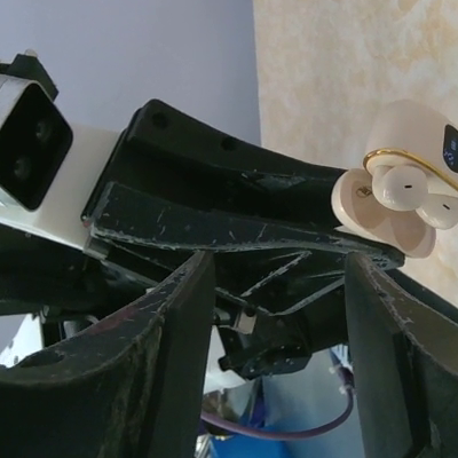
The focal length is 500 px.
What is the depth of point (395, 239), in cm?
18.7
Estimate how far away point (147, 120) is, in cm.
21.4
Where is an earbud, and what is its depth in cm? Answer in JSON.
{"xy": [399, 186], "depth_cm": 17.3}
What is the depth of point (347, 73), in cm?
48.7
